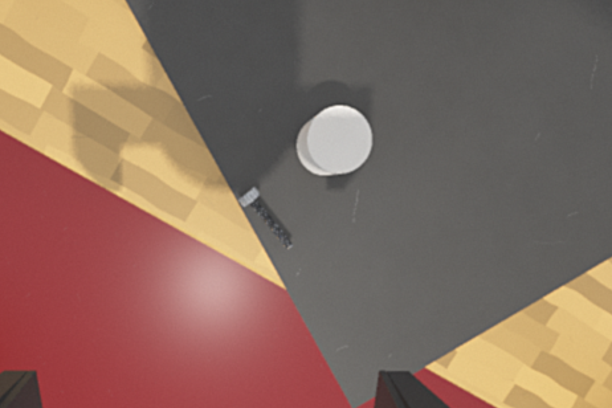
The displacement from the fingertips to the cap at pixel (334, 141) in the end-effector frame is 56 millimeters right, 68 millimeters up and 96 millimeters forward.
For a straight-on approach to the bolt at pixel (264, 215), shift the end effector 21 millimeters right and 28 millimeters up.
From the current fingertip position, the surface at (78, 65) is reached by moving 78 millimeters left, 106 millimeters up and 125 millimeters forward.
Distance from the fingertips to the surface at (591, 390): 279 millimeters.
